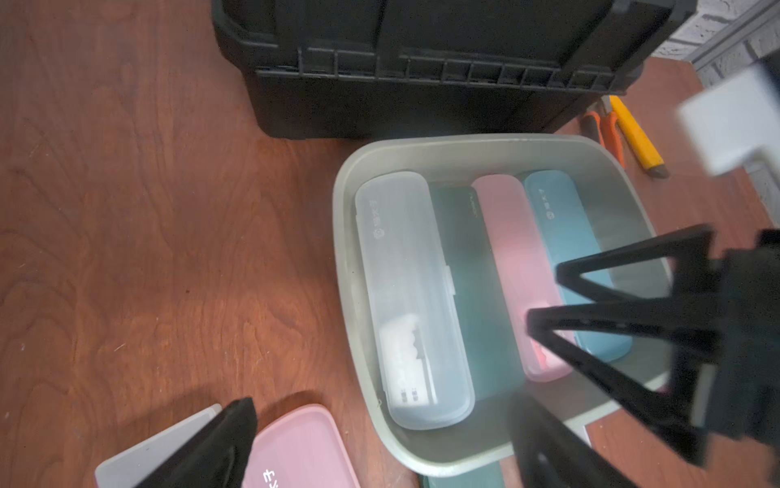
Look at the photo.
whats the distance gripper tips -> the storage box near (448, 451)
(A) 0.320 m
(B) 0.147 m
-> B
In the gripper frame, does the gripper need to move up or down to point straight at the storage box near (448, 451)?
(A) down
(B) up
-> A
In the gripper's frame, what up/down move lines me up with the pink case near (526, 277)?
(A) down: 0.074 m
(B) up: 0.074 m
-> A
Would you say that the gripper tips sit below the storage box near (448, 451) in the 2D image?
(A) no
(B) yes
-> A
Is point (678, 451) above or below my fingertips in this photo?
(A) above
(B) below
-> B
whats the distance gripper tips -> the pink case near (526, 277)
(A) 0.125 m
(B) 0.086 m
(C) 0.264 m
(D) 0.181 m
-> C
